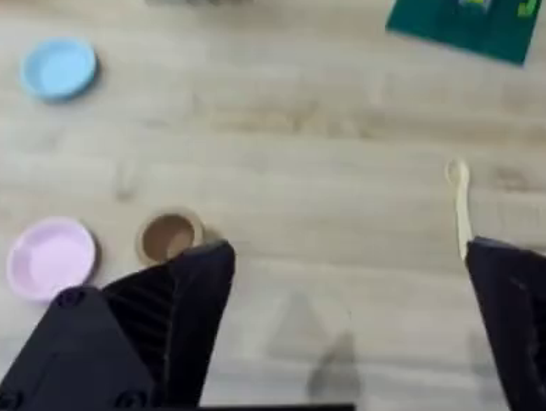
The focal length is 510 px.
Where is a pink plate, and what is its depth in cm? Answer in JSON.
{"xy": [52, 255], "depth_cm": 47.8}
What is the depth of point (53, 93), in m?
0.539
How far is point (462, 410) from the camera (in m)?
0.437
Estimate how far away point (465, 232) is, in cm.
49.2
